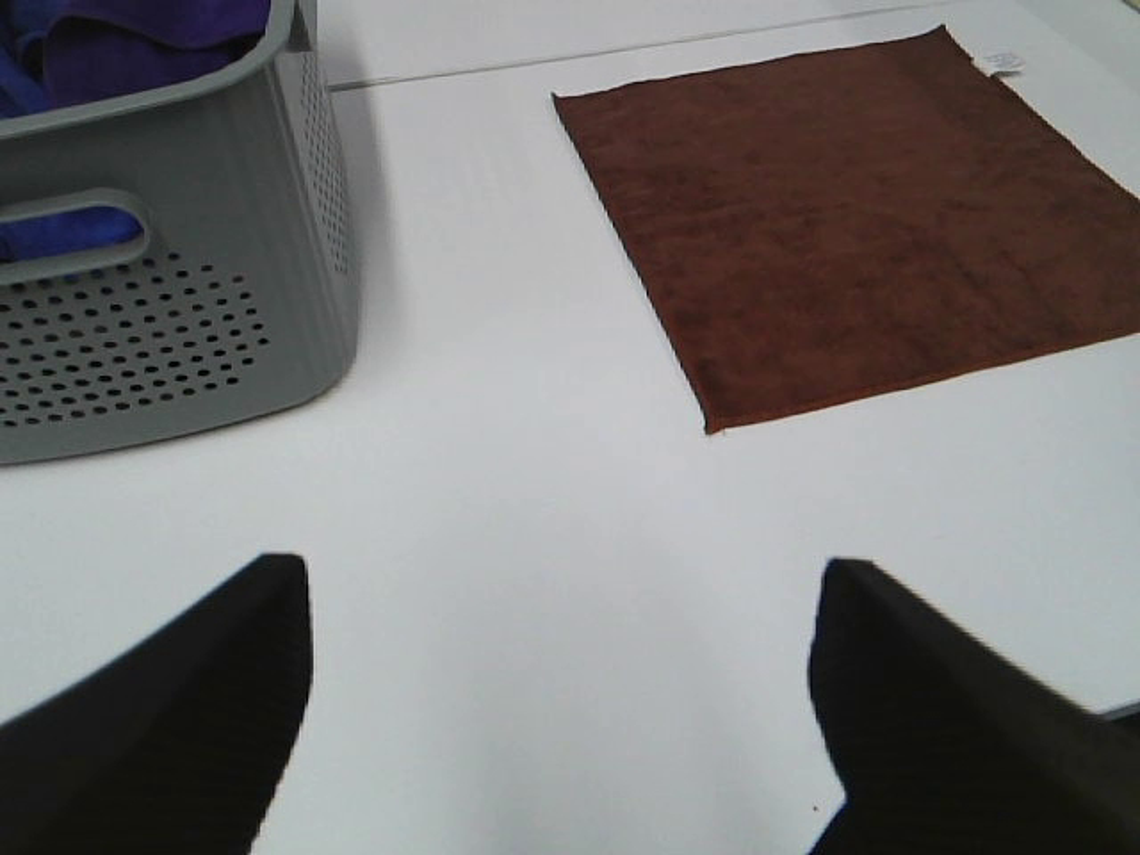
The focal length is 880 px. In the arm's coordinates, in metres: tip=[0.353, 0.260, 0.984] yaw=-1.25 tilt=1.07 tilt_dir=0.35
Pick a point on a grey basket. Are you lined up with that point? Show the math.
Grey basket: pixel (162, 268)
Spot straight below the gripper: below the picture
Error right in the picture ≈ -0.177 m
Error up in the picture ≈ 0.231 m
Picture right, in the arm's axes = (cos(yaw), sin(yaw)) = (cos(-1.25), sin(-1.25)) = (0.315, -0.949)
Picture up, in the arm's axes = (-sin(yaw), cos(yaw)) = (0.949, 0.315)
Move = error right × picture right + error up × picture up = -0.177 × (0.315, -0.949) + 0.231 × (0.949, 0.315) = (0.163, 0.241) m
Target = tip + move = (0.353, 0.260) + (0.163, 0.241) = (0.516, 0.501) m
Distance to move = √(0.163² + 0.241²) = 0.291 m
Lined up (within 0.02 m)? 0.291 ≥ 0.02, so no
